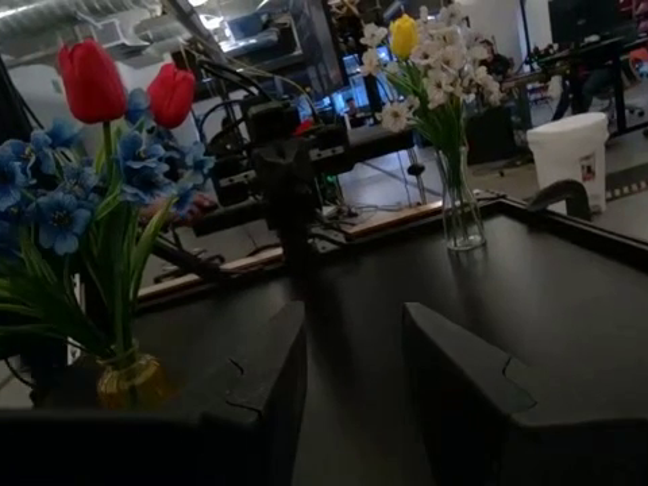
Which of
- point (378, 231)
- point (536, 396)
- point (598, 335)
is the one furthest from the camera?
point (378, 231)

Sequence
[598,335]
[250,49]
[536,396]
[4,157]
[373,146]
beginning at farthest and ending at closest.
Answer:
[250,49] → [373,146] → [598,335] → [4,157] → [536,396]

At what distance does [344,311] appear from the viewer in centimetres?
55.4

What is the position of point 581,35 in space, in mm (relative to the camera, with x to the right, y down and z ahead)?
(2399, -1936, 4106)

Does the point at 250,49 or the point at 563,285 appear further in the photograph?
the point at 250,49

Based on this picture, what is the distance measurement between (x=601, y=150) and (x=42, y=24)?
204.39 inches

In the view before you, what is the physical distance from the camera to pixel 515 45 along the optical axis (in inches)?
205.02

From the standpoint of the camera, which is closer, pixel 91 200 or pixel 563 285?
pixel 91 200

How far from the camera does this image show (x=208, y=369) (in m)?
0.51

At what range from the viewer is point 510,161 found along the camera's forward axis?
4.66 m

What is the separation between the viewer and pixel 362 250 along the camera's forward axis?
0.76 metres

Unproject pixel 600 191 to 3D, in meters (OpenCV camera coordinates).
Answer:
(1.766, -0.333, 2.819)

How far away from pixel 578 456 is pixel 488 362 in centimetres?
2.5

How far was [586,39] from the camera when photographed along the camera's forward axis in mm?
4110

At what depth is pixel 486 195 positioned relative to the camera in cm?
81.2

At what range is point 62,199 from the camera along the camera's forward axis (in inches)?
9.99

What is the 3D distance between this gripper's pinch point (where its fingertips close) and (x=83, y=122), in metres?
0.23

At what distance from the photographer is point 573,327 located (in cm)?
39.5

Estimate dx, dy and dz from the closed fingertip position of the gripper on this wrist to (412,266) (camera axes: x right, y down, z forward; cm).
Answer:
(11.8, 1.5, 52.1)

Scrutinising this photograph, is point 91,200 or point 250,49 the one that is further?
point 250,49

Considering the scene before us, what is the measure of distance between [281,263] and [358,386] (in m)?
0.40

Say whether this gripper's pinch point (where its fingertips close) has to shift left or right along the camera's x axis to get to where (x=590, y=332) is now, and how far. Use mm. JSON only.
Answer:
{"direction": "right", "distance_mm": 223}

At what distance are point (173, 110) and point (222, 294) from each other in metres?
0.45

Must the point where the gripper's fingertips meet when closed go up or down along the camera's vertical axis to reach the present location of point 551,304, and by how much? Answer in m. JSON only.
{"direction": "down", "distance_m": 0.042}

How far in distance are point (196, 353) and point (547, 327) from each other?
406 millimetres

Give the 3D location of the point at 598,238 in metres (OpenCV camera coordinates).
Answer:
(0.329, -0.006, 0.529)

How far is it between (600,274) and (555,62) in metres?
4.69
